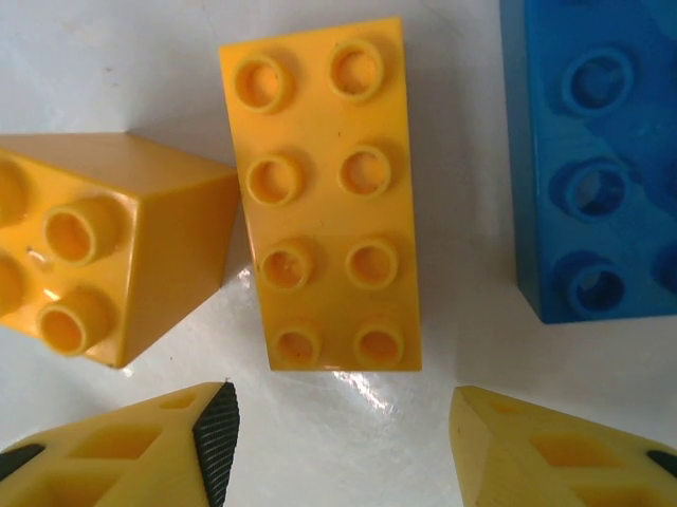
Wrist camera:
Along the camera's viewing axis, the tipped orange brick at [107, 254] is 0.063 meters out.
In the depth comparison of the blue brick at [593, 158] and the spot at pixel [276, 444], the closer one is the blue brick at [593, 158].
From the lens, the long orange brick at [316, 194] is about 0.075 meters away.
